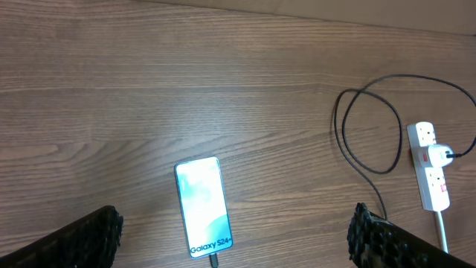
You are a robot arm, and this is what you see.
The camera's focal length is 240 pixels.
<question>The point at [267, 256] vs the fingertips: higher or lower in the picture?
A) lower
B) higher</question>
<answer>A)</answer>
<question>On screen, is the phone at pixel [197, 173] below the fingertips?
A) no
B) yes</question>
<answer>A)</answer>
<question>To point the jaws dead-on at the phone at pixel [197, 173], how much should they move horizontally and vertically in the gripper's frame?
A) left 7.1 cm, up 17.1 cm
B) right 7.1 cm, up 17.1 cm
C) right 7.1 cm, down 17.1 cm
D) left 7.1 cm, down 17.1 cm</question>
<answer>D)</answer>
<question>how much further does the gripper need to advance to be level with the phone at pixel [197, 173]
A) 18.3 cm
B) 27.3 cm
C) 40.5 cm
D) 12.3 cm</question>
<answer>B)</answer>
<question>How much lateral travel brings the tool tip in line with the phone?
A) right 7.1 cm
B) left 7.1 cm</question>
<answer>B)</answer>
